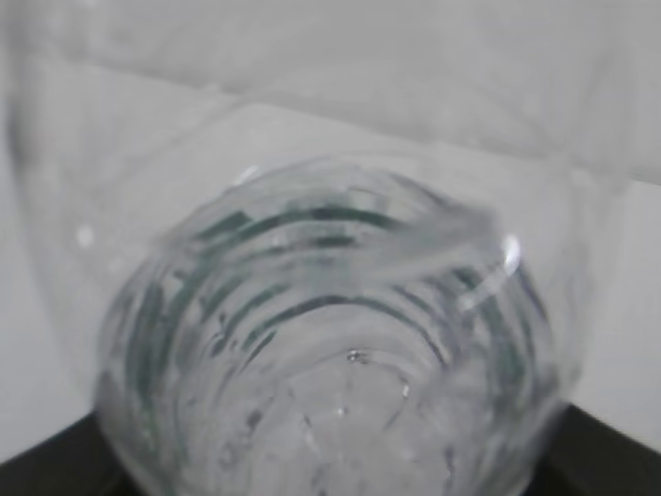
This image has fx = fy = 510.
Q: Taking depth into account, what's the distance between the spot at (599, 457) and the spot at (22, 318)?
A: Around 0.29 metres, point to point.
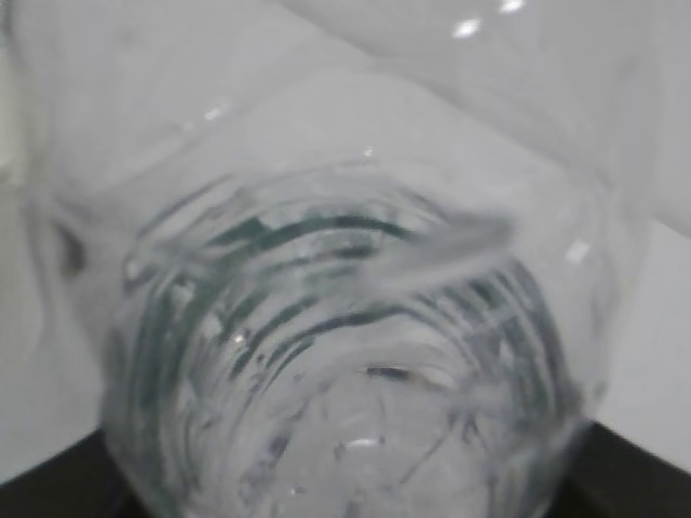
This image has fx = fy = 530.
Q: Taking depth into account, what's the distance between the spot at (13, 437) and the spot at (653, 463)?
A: Around 0.24 metres, point to point.
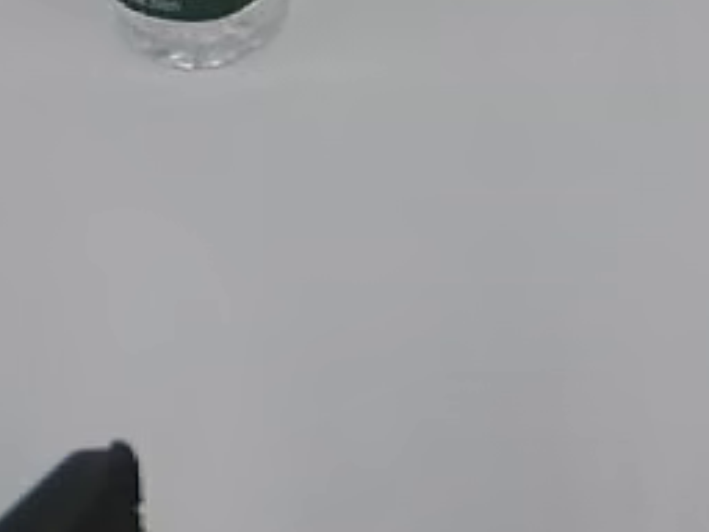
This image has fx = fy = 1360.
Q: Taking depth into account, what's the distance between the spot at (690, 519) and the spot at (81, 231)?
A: Around 0.20 metres, point to point.
